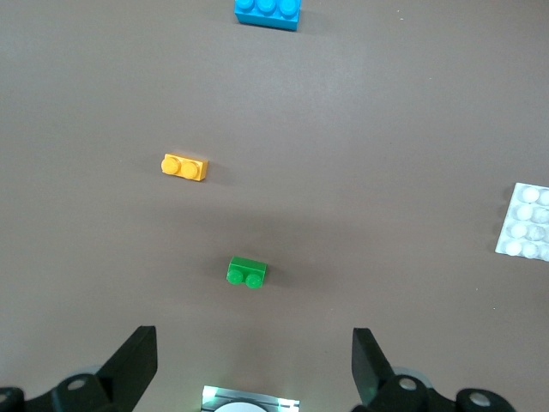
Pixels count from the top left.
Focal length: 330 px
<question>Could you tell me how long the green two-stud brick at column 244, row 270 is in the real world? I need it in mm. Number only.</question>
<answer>64</answer>
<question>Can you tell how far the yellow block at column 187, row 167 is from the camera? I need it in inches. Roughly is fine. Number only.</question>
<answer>21</answer>
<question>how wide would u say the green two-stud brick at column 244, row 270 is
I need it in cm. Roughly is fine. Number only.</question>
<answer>4</answer>
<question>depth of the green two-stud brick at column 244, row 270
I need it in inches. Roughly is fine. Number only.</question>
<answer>22</answer>
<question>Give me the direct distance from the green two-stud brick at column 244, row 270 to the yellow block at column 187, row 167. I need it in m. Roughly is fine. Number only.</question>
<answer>0.19</answer>
